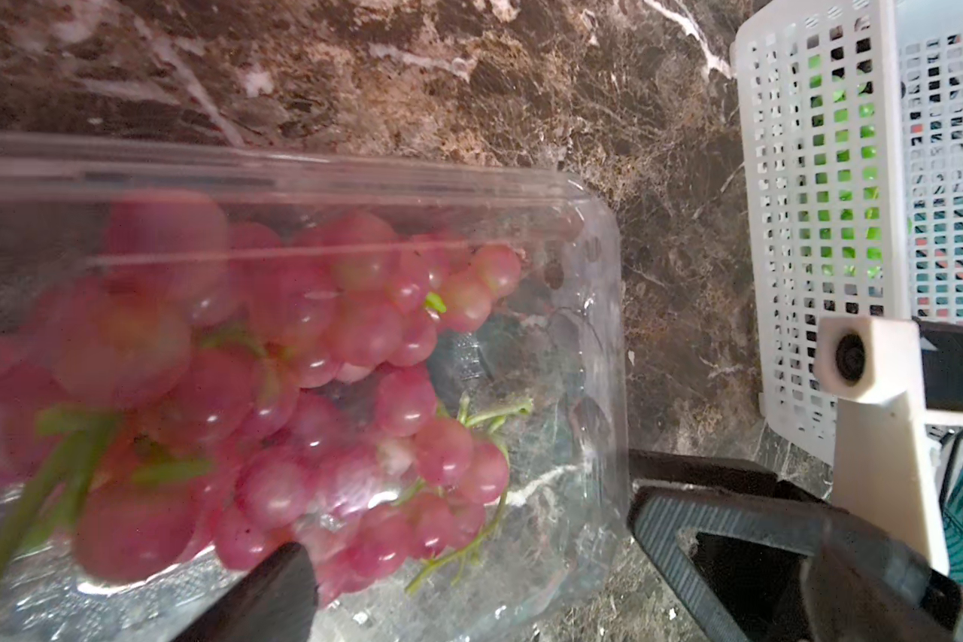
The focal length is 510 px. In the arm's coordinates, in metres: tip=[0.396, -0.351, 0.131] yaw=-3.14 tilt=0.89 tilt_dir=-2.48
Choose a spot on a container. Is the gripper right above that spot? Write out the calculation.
Container: at (53, 242)
Going straight down, the gripper lands at: (331, 445)
Error right in the picture: about -0.069 m
Error up in the picture: about 0.060 m
Picture right, in the arm's axes = (cos(yaw), sin(yaw)) = (cos(-3.14), sin(-3.14)) = (-1.000, -0.002)
Picture up, in the arm's axes = (-sin(yaw), cos(yaw)) = (0.002, -1.000)
Move = error right * picture right + error up * picture up = -0.069 * (-1.000, -0.002) + 0.060 * (0.002, -1.000) = (0.069, -0.060) m
Target = tip + move = (0.396, -0.351) + (0.069, -0.060) = (0.465, -0.411) m
Distance to move = sqrt(0.069^2 + (-0.060)^2) = 0.091 m
Lined up (within 0.02 m)? 0.091 >= 0.02, so no
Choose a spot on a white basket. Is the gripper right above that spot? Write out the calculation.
White basket: at (861, 79)
Going straight down, the gripper lands at: (331, 445)
Error right in the picture: about 0.239 m
Error up in the picture: about 0.155 m
Picture right, in the arm's axes = (cos(yaw), sin(yaw)) = (cos(-3.14), sin(-3.14)) = (-1.000, -0.002)
Picture up, in the arm's axes = (-sin(yaw), cos(yaw)) = (0.002, -1.000)
Move = error right * picture right + error up * picture up = 0.239 * (-1.000, -0.002) + 0.155 * (0.002, -1.000) = (-0.239, -0.155) m
Target = tip + move = (0.396, -0.351) + (-0.239, -0.155) = (0.157, -0.506) m
Distance to move = sqrt((-0.239)^2 + (-0.155)^2) = 0.285 m
Lined up (within 0.02 m)? 0.285 >= 0.02, so no
